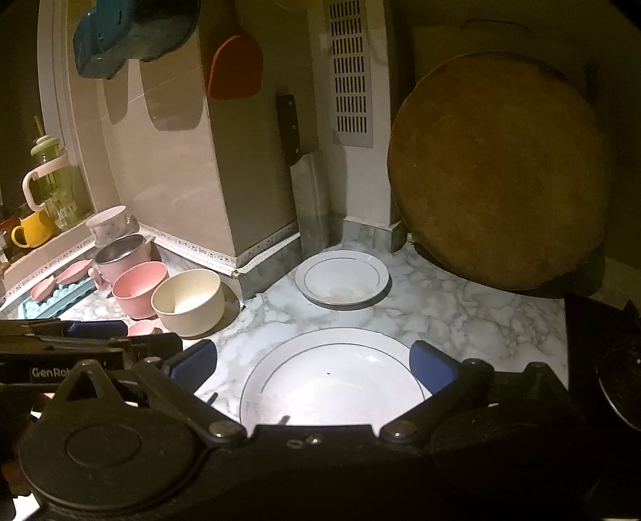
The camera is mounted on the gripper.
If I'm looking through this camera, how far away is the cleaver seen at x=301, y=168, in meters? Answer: 0.482m
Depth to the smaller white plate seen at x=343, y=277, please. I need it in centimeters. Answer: 51.0cm
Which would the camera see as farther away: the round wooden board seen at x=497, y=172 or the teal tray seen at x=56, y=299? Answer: the teal tray
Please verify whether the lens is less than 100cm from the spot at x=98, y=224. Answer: yes
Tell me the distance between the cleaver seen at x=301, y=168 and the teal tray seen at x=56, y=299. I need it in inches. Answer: 23.3in
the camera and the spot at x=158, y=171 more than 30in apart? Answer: no
